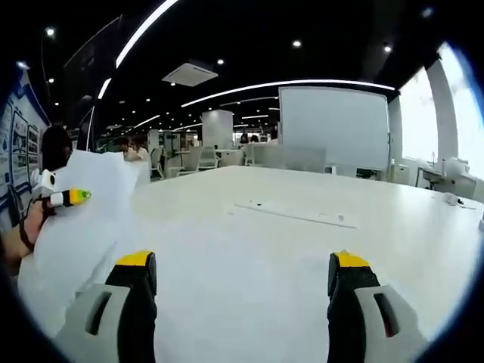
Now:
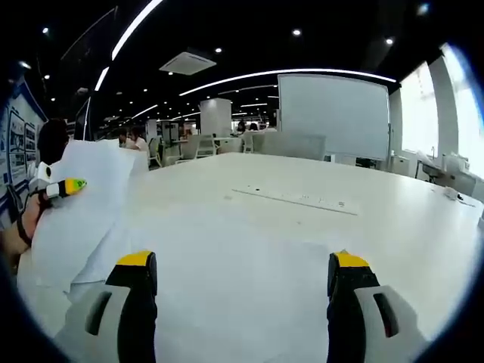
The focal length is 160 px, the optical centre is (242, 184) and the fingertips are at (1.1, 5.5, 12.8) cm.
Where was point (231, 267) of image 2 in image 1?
[232, 280]
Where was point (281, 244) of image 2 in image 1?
[282, 258]
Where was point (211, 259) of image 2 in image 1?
[213, 271]
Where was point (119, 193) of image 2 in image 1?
[124, 206]
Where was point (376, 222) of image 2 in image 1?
[375, 234]
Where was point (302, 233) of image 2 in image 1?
[303, 246]
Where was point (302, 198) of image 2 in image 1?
[303, 213]
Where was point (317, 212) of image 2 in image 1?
[317, 226]
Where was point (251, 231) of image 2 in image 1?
[253, 246]
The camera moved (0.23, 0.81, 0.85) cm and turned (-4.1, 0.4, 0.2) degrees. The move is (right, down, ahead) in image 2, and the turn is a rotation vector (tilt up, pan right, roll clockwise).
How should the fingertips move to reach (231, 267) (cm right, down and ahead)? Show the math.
Same point in image 1: (232, 280)
Lens distortion: too large to triangulate
Estimated depth ≈ 16.2 cm
Right of the camera ≈ -1.3 cm
Down from the camera ≈ 9.3 cm
From the fingertips = (right, down, depth) − fingertips = (-1.3, 9.3, 16.2) − (1.1, 5.5, 12.8) = (-2.4, 3.8, 3.4) cm
If I closed now, would that point be between the fingertips? no
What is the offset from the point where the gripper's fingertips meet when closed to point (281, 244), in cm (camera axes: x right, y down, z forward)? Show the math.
Same point in image 1: (282, 258)
Lens distortion: small
Corrected for the turn = (282, 258) rotated by (4.1, -0.4, -0.2) degrees = (280, 244)
Disparity in x = 280 − 281 = -1 px, too small to triangulate
Estimated depth ≈ 19.8 cm
Right of the camera ≈ 5.2 cm
Down from the camera ≈ 8.1 cm
From the fingertips = (right, down, depth) − fingertips = (5.2, 8.1, 19.8) − (1.1, 5.5, 12.8) = (4.1, 2.6, 7.0) cm
If I closed now, would that point be between the fingertips? no
